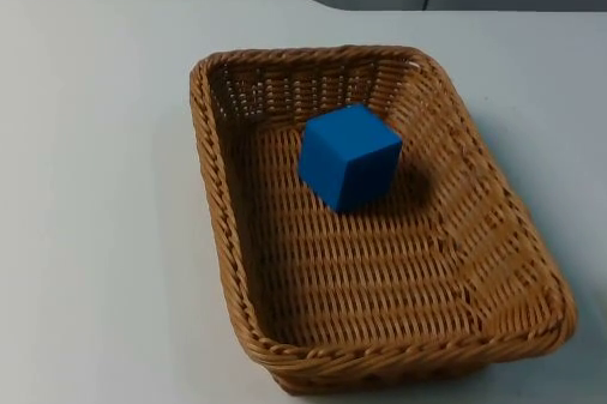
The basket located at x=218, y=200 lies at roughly 47.4 cm from the camera.
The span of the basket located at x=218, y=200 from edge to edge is 19.9 cm.
